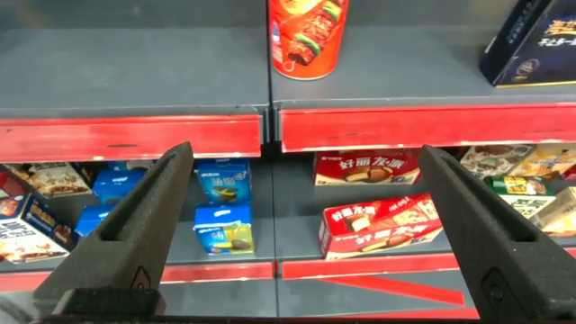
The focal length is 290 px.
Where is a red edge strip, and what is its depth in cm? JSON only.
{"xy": [22, 282], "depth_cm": 59.7}
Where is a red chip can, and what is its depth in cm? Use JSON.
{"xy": [307, 22], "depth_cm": 25.8}
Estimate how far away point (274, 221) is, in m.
0.67
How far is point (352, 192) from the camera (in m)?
0.72
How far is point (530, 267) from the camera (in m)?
0.07
